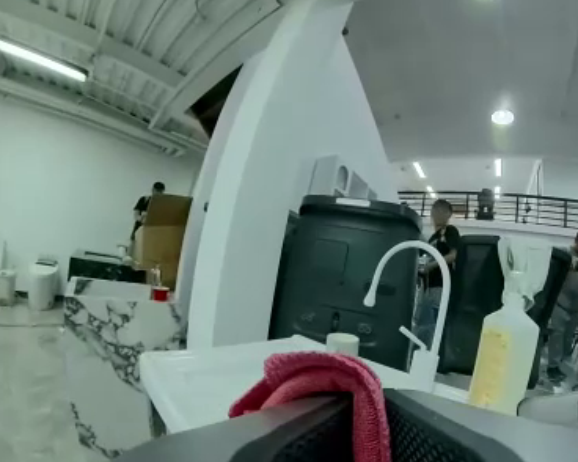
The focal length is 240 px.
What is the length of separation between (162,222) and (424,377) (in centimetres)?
198.7

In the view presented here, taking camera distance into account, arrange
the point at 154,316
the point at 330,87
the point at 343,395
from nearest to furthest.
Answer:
1. the point at 343,395
2. the point at 154,316
3. the point at 330,87

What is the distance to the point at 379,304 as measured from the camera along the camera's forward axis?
0.807 meters

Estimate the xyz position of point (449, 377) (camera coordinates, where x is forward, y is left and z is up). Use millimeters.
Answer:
(730, -663, -634)

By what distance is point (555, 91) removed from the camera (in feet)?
7.685

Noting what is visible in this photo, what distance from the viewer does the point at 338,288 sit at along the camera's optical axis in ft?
2.922

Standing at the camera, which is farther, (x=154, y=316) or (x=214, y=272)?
(x=154, y=316)

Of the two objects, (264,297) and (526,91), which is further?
(526,91)

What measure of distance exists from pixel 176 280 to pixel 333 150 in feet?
6.847

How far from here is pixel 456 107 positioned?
3.855 m

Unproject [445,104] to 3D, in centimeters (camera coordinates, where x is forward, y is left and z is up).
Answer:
(392.1, -287.9, 272.4)

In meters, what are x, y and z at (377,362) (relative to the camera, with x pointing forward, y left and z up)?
(0.766, -0.315, -0.500)

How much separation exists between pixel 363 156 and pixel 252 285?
2.826m

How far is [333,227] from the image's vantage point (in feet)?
3.160

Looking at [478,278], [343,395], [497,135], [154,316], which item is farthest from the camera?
[497,135]

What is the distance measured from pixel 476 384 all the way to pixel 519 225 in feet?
17.747

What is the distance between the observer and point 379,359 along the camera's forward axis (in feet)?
2.514

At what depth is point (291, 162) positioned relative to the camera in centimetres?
101.8

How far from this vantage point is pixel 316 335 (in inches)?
34.91

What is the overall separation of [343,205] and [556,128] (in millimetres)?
5751

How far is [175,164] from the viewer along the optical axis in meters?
4.339

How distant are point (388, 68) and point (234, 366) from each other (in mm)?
5035

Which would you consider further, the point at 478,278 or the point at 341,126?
the point at 341,126
